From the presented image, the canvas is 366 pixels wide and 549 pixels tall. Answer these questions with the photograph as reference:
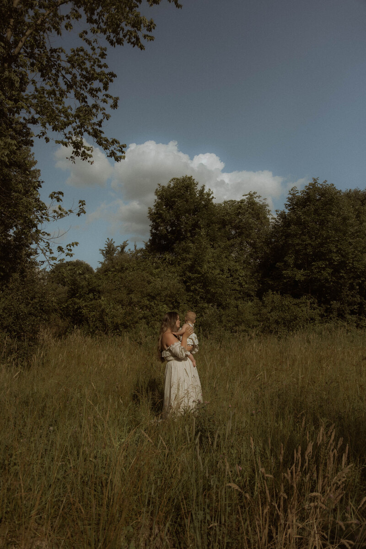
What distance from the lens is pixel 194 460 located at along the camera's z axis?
256 cm

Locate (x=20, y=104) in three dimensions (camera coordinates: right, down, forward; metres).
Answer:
(-4.34, -4.53, 8.48)

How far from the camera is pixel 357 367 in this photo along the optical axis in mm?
6438

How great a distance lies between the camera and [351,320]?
1812 centimetres

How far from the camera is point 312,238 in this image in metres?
19.9

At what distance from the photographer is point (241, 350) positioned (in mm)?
8273

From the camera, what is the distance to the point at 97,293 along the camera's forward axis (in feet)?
46.6

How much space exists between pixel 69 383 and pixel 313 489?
3600 millimetres

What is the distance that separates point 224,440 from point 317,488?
103 cm

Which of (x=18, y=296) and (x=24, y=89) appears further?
(x=24, y=89)

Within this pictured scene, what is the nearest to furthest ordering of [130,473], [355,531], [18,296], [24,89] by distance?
1. [355,531]
2. [130,473]
3. [18,296]
4. [24,89]

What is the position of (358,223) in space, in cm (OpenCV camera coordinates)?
(1165, -342, 2109)

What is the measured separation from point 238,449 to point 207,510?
0.95 meters

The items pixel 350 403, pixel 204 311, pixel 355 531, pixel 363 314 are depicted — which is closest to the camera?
pixel 355 531

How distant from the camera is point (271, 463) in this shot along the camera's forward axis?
2.69m

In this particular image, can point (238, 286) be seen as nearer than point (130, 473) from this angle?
No

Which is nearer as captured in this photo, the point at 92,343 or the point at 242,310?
the point at 92,343

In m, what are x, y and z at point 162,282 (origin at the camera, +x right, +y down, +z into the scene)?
(-1.00, 0.39, 15.66)

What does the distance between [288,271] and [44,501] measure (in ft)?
64.3

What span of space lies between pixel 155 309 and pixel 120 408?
10358 millimetres

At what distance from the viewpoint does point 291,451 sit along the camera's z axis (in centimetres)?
291

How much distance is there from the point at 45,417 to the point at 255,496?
2317 mm

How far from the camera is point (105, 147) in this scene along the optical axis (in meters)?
10.8
